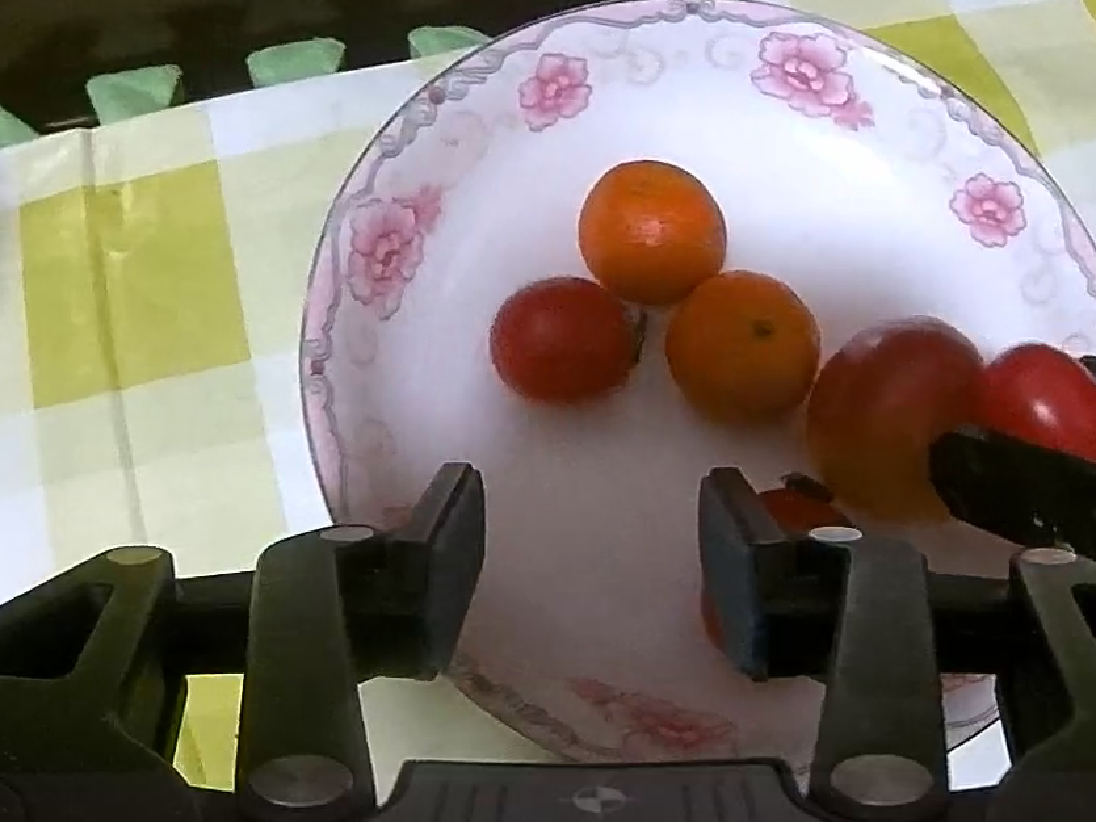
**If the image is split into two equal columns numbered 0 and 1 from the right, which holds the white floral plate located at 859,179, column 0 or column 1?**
Column 0.

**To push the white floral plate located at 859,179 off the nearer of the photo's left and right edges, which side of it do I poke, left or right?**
Left.

